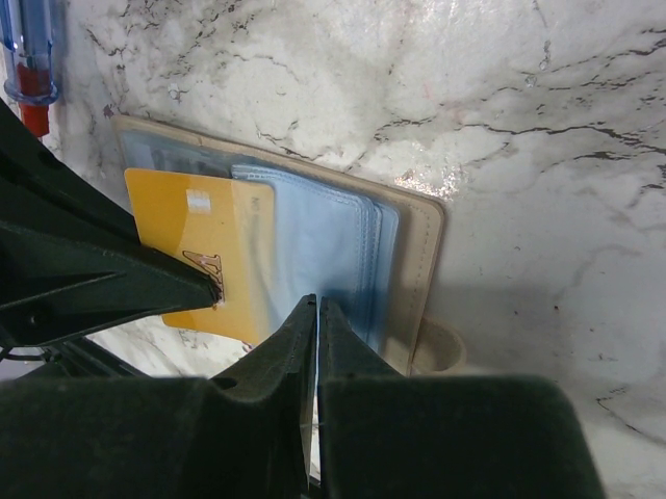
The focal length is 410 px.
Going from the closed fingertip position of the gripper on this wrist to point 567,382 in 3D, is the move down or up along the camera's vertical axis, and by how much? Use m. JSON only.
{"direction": "down", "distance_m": 0.018}

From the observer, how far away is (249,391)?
0.069m

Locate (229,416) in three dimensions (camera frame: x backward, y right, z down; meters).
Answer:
(-0.041, -0.011, 0.017)

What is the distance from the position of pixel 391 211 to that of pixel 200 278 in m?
0.089

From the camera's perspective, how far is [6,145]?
0.145 metres

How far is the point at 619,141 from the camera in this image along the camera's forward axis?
0.284 ft

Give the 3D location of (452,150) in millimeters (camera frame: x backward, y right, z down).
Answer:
(-109, 31, -27)

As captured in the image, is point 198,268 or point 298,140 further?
point 198,268

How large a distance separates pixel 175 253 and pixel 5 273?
63mm

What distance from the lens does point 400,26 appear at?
0.104 meters

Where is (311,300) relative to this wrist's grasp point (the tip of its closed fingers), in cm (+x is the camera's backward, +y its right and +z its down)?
(0.9, -0.3, -0.3)

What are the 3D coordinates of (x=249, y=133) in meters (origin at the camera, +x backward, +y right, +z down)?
(-0.151, -0.032, -0.044)

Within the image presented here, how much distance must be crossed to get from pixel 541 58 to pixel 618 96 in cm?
1.8

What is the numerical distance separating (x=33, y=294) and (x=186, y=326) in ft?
0.205

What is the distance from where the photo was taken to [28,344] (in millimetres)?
166

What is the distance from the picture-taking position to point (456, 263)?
0.402ft

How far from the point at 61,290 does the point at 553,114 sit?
17.5 cm

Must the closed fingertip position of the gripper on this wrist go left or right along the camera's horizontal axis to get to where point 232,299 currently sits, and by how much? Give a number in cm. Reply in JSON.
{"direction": "left", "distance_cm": 3.9}

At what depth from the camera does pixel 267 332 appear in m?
0.180

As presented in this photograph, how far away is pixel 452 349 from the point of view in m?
0.137

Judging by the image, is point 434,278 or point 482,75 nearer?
point 482,75

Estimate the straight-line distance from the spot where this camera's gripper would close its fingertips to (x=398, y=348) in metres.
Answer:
0.032

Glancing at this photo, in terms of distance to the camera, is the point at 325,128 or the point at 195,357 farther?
the point at 195,357

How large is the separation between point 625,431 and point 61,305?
0.673 feet

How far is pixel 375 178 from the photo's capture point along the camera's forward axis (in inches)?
5.02

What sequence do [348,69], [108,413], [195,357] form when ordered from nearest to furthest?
[108,413] < [348,69] < [195,357]

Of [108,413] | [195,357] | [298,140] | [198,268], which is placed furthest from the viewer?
[195,357]
